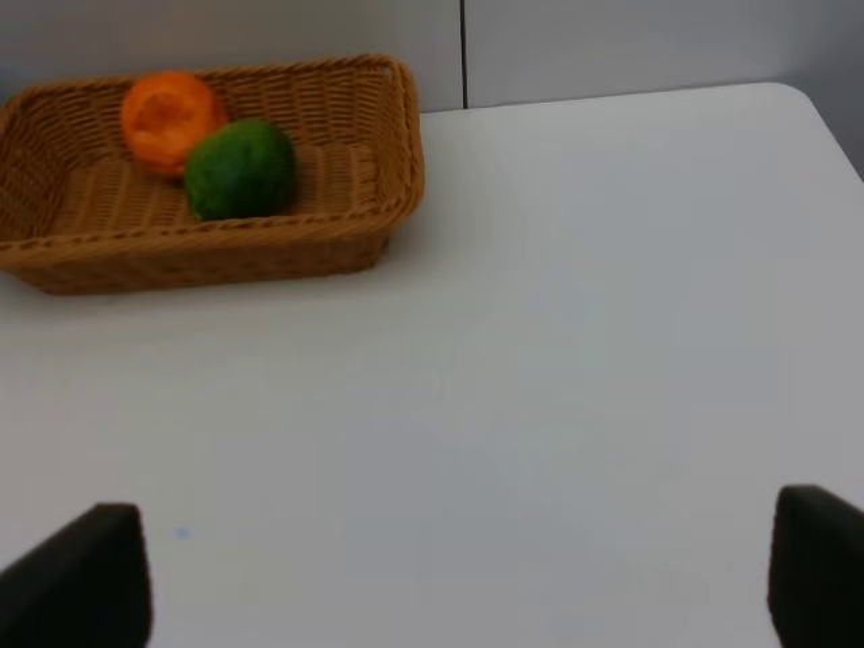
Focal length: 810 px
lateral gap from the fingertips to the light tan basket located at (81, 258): left by 8.2in
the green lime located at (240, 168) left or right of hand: left
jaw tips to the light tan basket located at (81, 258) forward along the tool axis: 14.3in
